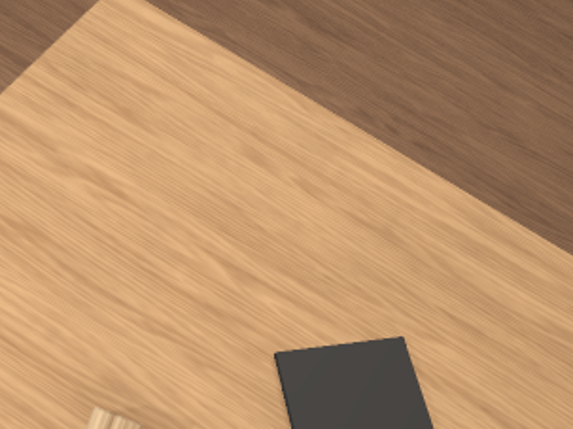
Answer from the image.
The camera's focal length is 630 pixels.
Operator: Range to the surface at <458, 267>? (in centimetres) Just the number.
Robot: 49.1
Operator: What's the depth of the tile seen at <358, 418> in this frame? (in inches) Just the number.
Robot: 15.9
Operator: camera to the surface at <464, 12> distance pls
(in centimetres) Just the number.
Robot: 172.5
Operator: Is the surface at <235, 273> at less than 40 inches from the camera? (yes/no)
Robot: Yes
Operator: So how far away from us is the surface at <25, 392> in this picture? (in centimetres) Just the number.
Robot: 34.6
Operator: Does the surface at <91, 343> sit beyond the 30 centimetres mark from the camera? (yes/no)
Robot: Yes
